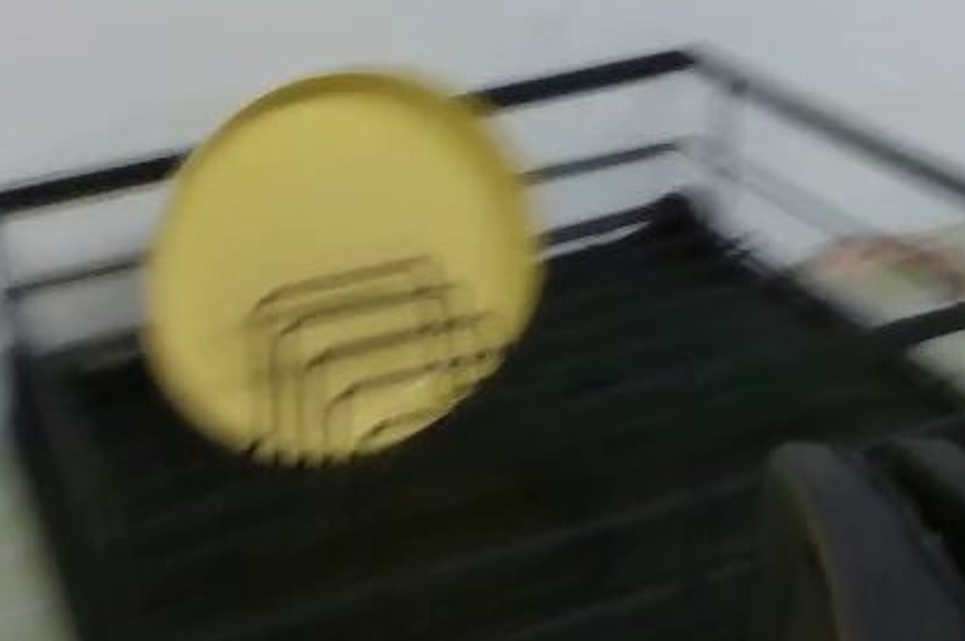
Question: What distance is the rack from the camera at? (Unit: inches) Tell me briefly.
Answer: 33.3 inches from the camera.

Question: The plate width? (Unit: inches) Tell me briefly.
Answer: About 7.7 inches.

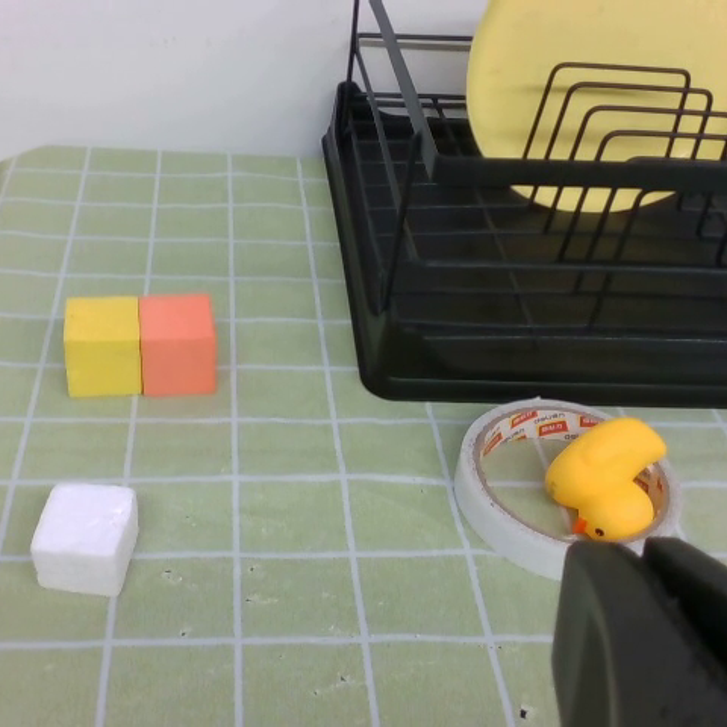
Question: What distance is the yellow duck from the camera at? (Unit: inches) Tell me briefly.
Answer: 15.7 inches from the camera.

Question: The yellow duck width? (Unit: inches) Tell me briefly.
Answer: About 1.9 inches.

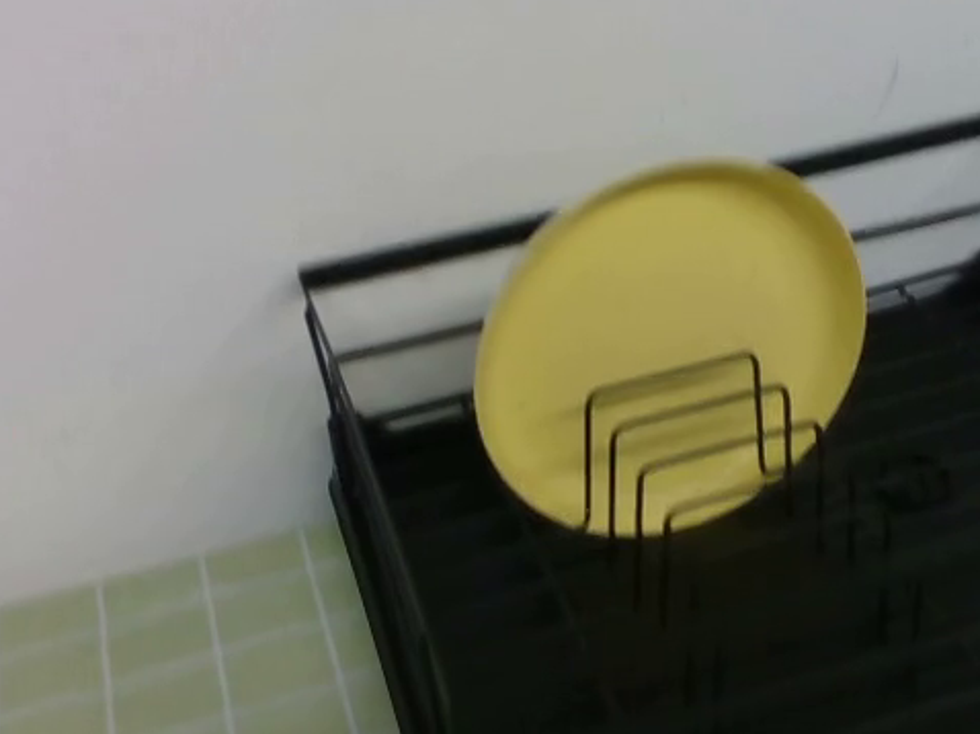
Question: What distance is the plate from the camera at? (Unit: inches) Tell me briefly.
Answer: 23.7 inches from the camera.

